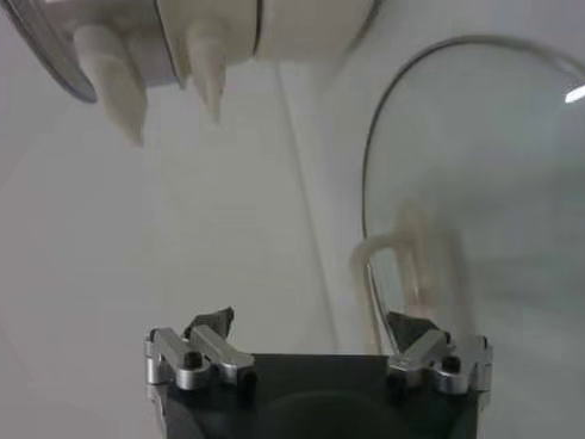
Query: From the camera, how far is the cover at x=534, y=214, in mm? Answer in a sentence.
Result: The range from the camera to the cover at x=534, y=214 is 186 millimetres.
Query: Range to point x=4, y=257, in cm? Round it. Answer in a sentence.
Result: From where the picture was taken, point x=4, y=257 is about 53 centimetres away.
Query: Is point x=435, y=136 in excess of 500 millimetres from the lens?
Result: No
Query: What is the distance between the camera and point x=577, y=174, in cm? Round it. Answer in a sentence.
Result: Point x=577, y=174 appears at a camera distance of 16 centimetres.
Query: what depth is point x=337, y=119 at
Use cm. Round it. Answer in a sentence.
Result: In camera coordinates, point x=337, y=119 has a depth of 40 centimetres.
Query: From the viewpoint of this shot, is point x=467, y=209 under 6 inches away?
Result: No
